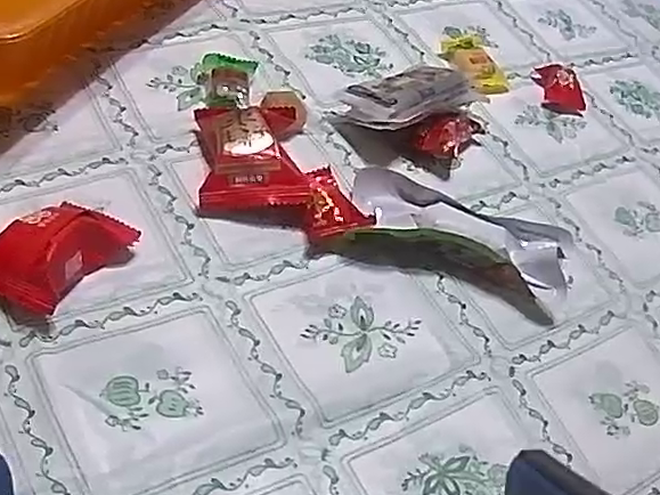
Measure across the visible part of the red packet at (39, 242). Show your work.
Real span: about 3.7 cm
Edges: (19, 218), (74, 284)
Span in the image = sqrt((74 - 19)^2 + (284 - 218)^2) = 86 px
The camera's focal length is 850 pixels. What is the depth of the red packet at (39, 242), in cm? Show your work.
Depth = focal length * real span / span in the image = 850 * 3.7 / 86 = 36.6 cm
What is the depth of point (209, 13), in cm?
51.8
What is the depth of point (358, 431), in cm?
34.5
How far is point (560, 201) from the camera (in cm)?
46.2
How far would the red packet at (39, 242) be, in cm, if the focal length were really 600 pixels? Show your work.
Depth = focal length * real span / span in the image = 600 * 3.7 / 86 = 25.8 cm
